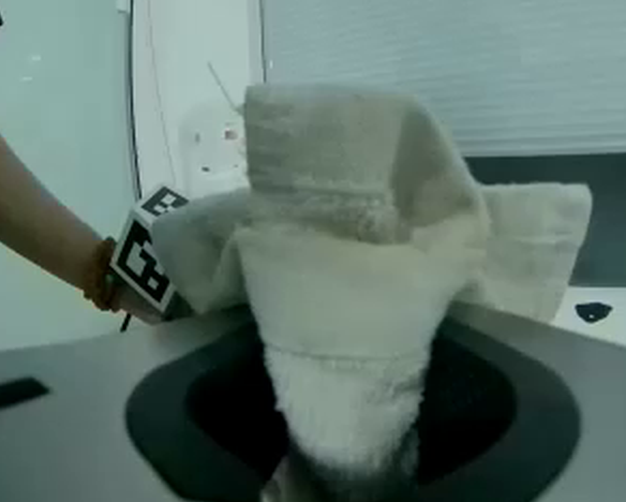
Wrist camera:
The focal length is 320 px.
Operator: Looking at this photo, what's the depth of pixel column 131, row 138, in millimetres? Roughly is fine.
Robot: 1557
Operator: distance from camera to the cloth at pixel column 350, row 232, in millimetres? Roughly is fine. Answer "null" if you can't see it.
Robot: 81
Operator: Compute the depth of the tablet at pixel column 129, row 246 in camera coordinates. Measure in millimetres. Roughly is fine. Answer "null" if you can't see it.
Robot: null
